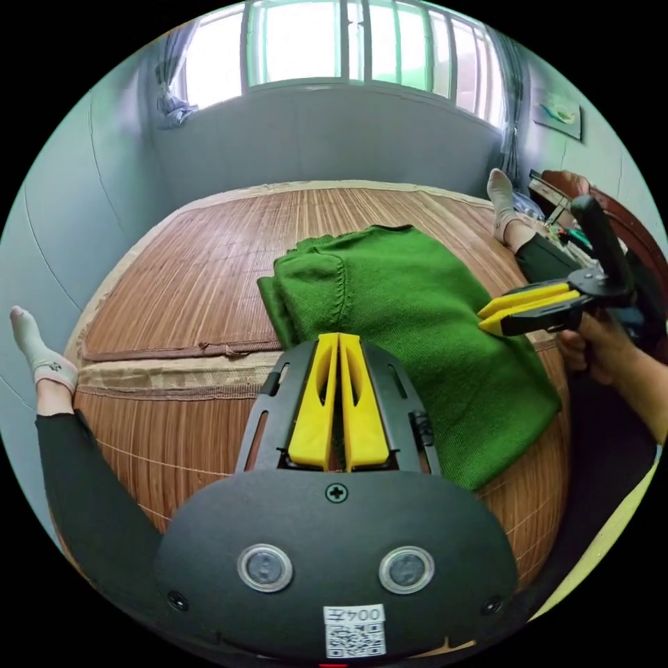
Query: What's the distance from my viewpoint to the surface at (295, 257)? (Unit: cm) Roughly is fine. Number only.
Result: 26
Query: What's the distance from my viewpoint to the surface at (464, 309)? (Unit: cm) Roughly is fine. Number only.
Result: 20
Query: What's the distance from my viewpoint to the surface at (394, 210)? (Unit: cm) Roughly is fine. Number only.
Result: 49
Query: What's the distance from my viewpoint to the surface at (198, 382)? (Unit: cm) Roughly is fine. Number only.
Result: 19
